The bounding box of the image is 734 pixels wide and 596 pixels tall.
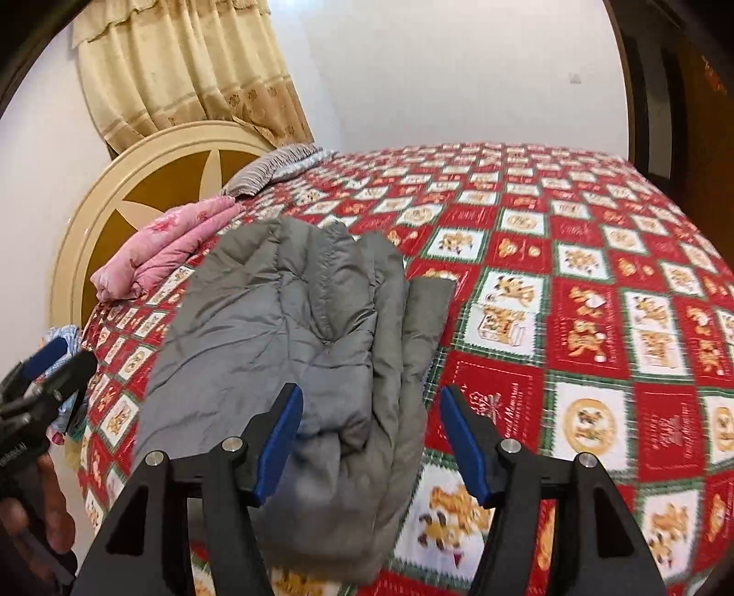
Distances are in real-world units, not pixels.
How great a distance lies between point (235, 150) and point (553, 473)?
178.8cm

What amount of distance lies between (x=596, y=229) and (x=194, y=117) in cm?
174.9

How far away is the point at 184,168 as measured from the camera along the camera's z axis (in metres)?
1.051

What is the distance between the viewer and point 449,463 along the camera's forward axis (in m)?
0.181

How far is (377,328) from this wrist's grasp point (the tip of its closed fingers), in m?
0.076

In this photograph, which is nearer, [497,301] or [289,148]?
[497,301]

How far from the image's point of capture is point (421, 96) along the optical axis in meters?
1.640

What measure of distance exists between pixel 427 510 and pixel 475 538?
0.041m

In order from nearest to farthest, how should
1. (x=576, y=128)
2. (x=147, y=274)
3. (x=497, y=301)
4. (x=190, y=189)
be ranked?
(x=497, y=301), (x=147, y=274), (x=190, y=189), (x=576, y=128)

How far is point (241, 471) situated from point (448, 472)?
162 mm

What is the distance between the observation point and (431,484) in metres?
0.172

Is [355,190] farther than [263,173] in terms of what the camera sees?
No

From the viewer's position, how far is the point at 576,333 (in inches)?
9.03

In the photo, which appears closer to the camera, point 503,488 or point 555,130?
point 503,488

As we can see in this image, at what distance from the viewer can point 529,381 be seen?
0.696 ft

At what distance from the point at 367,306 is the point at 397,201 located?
480 millimetres

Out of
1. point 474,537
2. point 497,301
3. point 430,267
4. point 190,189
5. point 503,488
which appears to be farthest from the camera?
point 190,189

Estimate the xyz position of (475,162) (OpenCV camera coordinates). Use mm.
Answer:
(334, -486, 761)

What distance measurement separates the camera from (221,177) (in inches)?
49.86

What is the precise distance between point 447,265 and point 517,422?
9.13 inches

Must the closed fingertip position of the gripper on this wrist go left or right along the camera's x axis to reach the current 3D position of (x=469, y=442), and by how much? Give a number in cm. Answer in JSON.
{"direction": "right", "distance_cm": 3.0}

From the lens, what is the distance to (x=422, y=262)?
38.4 cm

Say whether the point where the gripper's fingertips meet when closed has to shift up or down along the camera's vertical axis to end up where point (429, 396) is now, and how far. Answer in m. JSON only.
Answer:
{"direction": "down", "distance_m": 0.032}

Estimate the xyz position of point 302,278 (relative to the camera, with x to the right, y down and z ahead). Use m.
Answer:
(-0.059, -0.031, 0.237)

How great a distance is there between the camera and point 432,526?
14.8cm

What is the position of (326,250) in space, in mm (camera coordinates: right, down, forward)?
(-36, -53, 225)

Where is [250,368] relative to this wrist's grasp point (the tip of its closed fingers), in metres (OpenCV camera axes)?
(-0.084, 0.000, 0.051)
